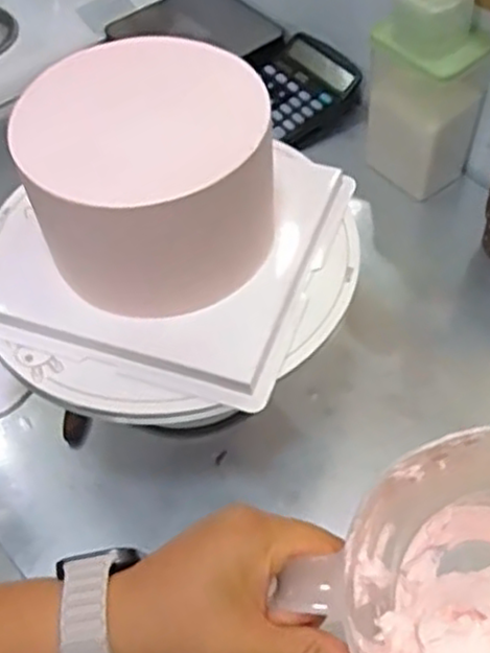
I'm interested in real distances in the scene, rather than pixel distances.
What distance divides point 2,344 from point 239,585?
0.996ft

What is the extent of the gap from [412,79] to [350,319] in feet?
0.776

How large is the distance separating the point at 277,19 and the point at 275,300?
55.7 centimetres

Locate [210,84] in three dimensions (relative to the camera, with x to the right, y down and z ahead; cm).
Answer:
(-2.2, -15.5, 49.0)

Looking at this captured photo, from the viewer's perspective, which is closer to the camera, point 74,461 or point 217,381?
point 217,381

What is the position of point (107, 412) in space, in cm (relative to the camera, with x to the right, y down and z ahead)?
(-9.3, 5.9, 50.7)

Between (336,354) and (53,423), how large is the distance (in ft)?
0.852

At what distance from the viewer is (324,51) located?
90.6cm

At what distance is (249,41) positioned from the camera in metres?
0.945

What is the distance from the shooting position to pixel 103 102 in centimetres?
49.2

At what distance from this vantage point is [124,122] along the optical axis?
1.567 feet

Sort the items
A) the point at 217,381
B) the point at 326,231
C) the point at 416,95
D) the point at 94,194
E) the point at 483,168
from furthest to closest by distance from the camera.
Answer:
the point at 483,168 → the point at 416,95 → the point at 326,231 → the point at 217,381 → the point at 94,194

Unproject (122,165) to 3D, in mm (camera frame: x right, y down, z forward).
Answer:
(-73, -95, 455)

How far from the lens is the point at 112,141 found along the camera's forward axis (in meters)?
0.468

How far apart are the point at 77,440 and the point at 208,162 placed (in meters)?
0.317

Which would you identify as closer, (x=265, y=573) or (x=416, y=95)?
(x=265, y=573)

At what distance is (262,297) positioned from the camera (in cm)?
53.0

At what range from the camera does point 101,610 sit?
12.45 inches

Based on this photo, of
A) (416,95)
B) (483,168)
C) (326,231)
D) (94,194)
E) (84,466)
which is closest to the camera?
(94,194)

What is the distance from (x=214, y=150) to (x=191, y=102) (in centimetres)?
5.1

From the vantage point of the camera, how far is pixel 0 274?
575mm

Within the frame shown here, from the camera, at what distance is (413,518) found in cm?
38.0

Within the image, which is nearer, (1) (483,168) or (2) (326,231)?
(2) (326,231)
